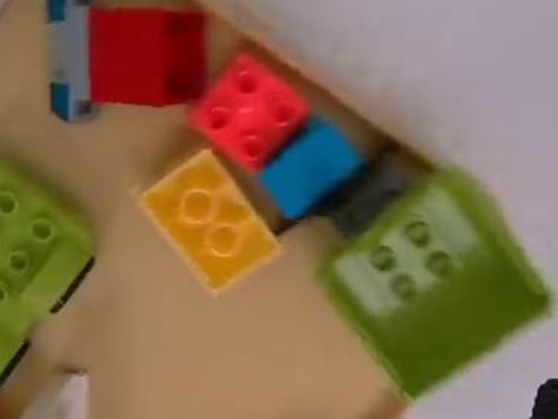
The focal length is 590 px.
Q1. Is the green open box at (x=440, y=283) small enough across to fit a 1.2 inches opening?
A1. No

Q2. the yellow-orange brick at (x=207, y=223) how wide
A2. 1.3 inches

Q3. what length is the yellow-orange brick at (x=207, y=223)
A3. 2.0 inches

